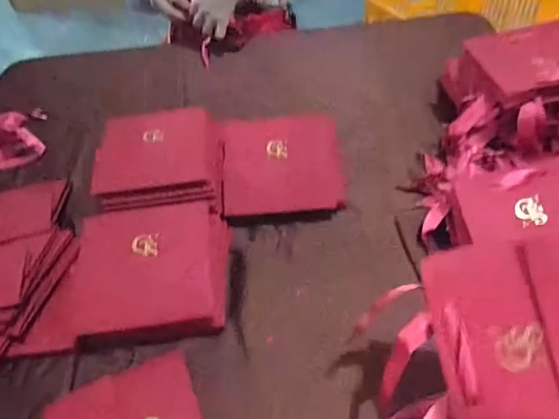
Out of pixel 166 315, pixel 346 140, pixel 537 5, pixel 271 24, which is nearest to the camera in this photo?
pixel 166 315

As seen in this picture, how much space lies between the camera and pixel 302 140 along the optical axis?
61.1cm

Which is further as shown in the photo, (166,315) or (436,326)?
(166,315)

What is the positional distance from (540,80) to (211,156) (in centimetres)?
41.1

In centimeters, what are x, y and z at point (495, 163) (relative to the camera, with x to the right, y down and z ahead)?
(26.0, -5.5, 54.5)

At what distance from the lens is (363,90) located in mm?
788

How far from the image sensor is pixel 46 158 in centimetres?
73.0

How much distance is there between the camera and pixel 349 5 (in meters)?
2.006

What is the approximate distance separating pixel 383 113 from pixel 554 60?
0.260 meters

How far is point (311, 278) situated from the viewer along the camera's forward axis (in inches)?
21.30

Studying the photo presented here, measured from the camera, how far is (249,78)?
84.1 cm

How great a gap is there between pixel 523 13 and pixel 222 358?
136.9 centimetres

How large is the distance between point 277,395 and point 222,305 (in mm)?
109

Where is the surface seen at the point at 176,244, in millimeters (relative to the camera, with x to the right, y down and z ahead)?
(-113, 38, 510)

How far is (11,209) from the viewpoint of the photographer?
0.651 m

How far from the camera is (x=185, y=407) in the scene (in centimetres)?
44.8

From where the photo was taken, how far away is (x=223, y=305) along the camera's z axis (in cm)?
49.9

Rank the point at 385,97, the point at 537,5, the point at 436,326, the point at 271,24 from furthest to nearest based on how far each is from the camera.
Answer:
the point at 537,5, the point at 271,24, the point at 385,97, the point at 436,326

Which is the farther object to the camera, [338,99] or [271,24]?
[271,24]

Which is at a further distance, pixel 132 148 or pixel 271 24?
pixel 271 24

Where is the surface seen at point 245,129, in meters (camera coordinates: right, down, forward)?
(-0.045, -0.107, 0.620)

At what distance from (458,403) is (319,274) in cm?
25.5

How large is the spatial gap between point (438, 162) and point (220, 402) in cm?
42.2
